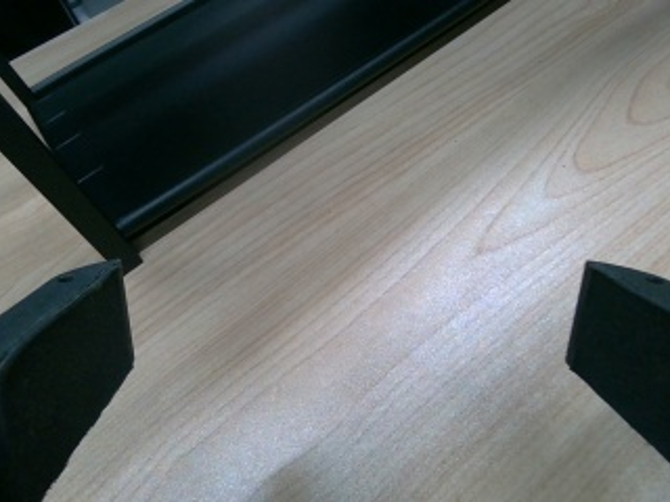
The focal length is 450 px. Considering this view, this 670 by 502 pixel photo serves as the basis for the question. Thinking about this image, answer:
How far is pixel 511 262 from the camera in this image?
0.651 ft

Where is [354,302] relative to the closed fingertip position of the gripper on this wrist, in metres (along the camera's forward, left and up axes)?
(0.089, -0.007, -0.016)

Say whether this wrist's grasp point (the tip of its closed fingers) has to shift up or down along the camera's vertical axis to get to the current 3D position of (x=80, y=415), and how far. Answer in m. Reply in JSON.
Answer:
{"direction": "down", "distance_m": 0.021}

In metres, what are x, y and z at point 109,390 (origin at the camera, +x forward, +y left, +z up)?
(0.082, 0.042, -0.026)

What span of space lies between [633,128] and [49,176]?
0.29 metres

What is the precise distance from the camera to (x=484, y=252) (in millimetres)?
205

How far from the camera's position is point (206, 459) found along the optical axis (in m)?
0.17

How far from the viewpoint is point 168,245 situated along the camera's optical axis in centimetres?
25.3

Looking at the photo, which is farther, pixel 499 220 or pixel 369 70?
pixel 369 70

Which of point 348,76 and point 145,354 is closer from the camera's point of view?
point 145,354

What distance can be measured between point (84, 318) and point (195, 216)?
199 mm

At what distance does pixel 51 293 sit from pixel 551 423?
152 millimetres

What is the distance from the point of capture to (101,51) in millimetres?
432

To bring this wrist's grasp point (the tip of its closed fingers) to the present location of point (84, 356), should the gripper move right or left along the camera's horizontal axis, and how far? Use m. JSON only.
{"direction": "left", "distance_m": 0.043}

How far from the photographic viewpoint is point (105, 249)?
23.4 cm

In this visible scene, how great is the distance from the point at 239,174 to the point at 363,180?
8.1 centimetres

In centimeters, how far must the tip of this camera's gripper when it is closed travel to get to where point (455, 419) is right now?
8.1

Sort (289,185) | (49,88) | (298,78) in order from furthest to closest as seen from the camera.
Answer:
(49,88) → (298,78) → (289,185)

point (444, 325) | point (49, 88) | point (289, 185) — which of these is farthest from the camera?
point (49, 88)

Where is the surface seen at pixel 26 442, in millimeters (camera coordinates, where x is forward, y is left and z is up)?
(59, 42, -26)

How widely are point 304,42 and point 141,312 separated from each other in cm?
24.3

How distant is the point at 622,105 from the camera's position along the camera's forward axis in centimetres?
24.8

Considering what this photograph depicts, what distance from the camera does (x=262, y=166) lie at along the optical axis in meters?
0.28

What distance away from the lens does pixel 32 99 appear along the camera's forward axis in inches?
15.67

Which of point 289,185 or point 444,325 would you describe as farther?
point 289,185

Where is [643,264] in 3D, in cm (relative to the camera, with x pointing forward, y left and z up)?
(18.6, -12.0, -0.5)

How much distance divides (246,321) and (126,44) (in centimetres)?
37.3
